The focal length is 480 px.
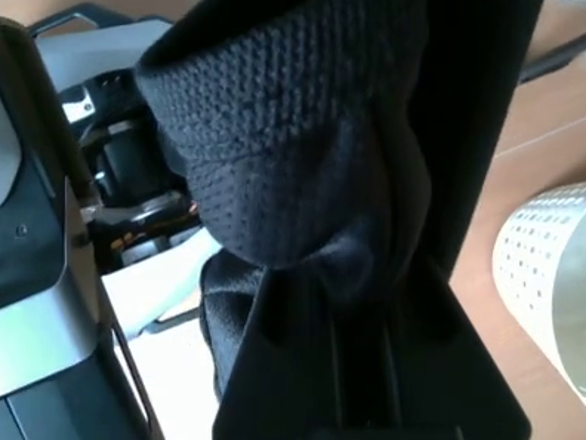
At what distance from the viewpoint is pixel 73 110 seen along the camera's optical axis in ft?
2.83

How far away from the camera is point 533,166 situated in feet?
3.51

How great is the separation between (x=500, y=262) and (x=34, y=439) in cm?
95.8

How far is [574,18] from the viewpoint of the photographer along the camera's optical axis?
1021 millimetres

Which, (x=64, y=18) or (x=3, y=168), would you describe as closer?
(x=3, y=168)

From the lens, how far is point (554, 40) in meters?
1.03

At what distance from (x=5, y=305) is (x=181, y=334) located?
867 millimetres

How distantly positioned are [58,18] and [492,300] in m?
1.07

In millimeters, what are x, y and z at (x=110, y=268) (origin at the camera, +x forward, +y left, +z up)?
(897, 341, -92)

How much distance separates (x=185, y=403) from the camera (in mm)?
1158

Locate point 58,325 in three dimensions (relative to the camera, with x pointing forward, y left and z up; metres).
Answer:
(0.298, 0.145, -0.065)

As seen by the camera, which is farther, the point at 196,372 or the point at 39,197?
the point at 196,372

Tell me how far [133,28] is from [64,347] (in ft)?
2.16

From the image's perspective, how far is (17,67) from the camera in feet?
1.17

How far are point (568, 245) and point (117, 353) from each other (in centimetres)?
107.3

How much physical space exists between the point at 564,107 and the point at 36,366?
1.13 meters

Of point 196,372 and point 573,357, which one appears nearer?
point 573,357

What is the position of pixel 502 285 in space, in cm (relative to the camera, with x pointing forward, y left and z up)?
(103.3, -46.6, -14.4)

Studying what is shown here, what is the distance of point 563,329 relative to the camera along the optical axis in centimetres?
106.7

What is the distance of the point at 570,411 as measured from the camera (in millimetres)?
1143

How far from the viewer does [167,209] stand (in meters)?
0.91

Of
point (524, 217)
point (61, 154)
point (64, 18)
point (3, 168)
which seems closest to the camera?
point (3, 168)

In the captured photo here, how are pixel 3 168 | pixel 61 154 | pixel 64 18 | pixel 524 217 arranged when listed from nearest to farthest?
pixel 3 168
pixel 61 154
pixel 64 18
pixel 524 217
